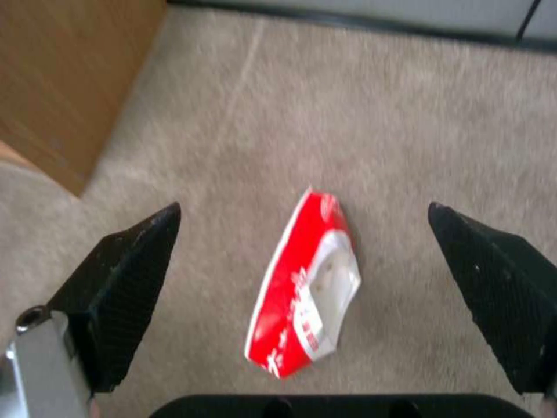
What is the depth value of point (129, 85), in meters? Roughly 0.480 m from the viewpoint.
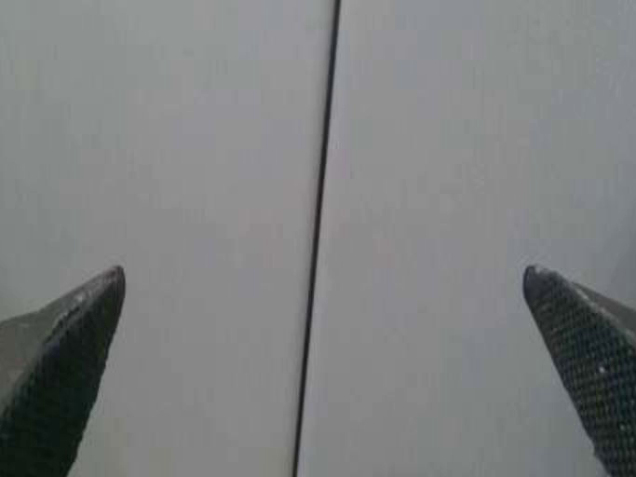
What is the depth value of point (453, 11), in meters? Roughly 0.509 m from the viewpoint.
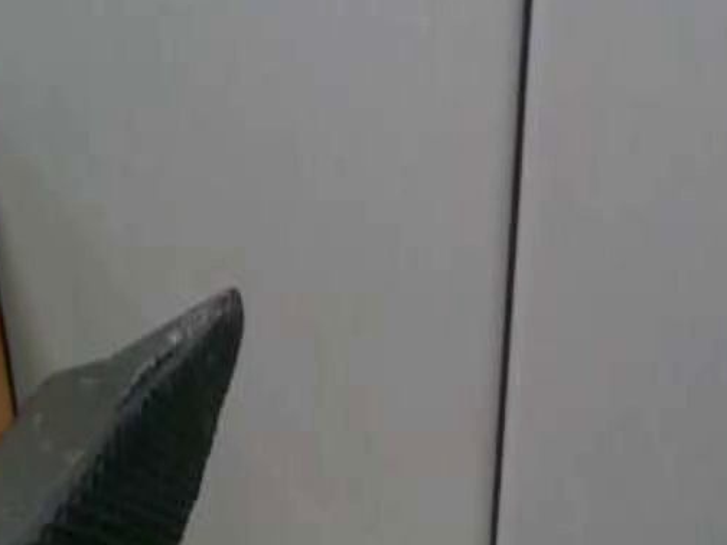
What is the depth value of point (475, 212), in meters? Roughly 0.655 m from the viewpoint.
